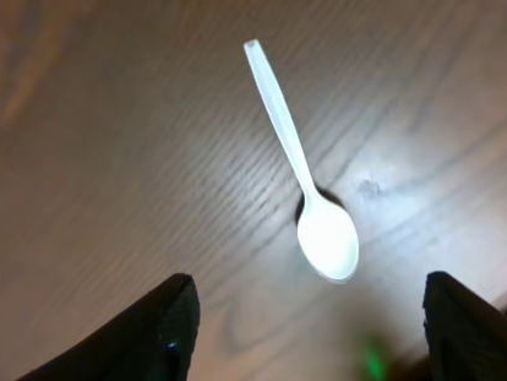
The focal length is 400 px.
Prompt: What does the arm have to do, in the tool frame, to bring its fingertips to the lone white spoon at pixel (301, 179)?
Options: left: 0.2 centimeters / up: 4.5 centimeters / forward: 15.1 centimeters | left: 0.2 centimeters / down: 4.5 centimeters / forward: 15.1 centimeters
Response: left: 0.2 centimeters / down: 4.5 centimeters / forward: 15.1 centimeters

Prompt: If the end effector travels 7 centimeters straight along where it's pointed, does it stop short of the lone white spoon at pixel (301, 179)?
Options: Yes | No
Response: Yes

